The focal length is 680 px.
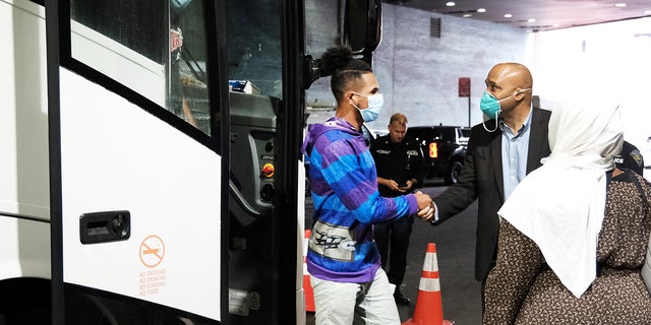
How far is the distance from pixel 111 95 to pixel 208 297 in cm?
84

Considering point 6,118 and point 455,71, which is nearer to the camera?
point 6,118

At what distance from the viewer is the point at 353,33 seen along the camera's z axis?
3238mm

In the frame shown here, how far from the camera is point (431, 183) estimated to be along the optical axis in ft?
62.5

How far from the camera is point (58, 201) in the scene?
6.70 ft

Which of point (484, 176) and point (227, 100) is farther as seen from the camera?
point (484, 176)

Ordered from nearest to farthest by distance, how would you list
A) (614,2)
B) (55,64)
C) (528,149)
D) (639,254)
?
(55,64), (639,254), (528,149), (614,2)

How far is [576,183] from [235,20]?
1.94 meters

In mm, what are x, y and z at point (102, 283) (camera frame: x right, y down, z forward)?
(-715, 389, 2191)

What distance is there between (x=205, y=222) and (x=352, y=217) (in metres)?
1.00

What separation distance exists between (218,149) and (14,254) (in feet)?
2.59

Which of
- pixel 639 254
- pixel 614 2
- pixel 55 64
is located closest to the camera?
pixel 55 64

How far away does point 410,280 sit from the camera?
7.49 metres

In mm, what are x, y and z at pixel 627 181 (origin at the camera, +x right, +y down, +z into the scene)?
(1085, 68, 2463)

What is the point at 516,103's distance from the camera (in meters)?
3.56

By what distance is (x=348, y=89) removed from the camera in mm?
3510

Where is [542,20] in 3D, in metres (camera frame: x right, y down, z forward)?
(8.63, -5.64, 27.19)

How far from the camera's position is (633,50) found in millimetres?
20234

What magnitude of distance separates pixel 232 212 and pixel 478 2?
805 inches

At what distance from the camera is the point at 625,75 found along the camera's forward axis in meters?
17.8

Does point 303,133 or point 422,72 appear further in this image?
point 422,72

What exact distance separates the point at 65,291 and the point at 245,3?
1891 millimetres

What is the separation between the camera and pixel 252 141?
3.57m
